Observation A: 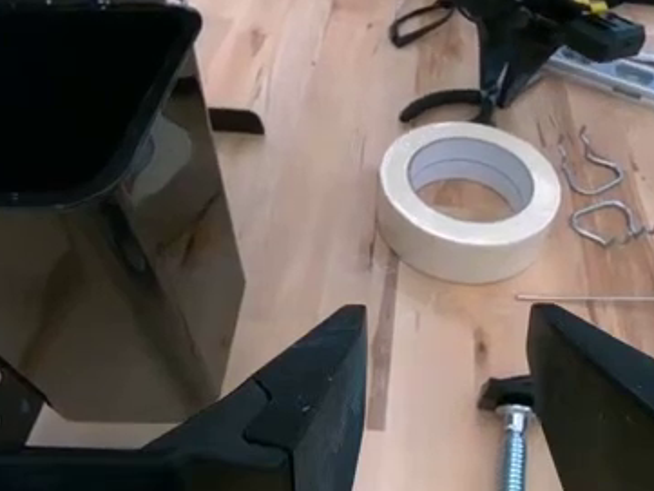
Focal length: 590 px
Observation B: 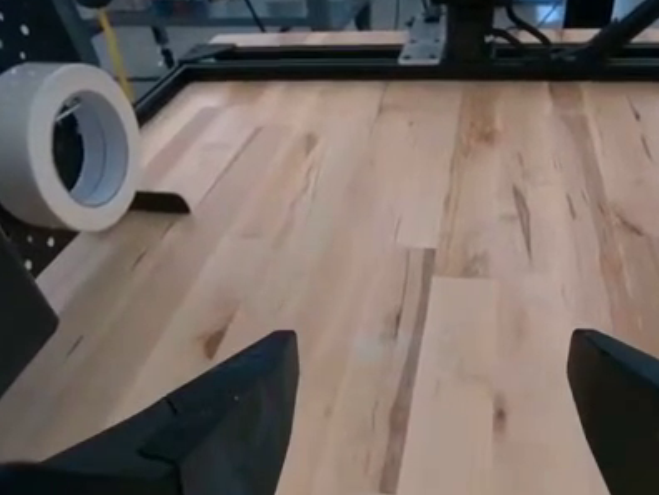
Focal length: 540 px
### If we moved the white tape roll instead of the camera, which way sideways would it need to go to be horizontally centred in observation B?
right

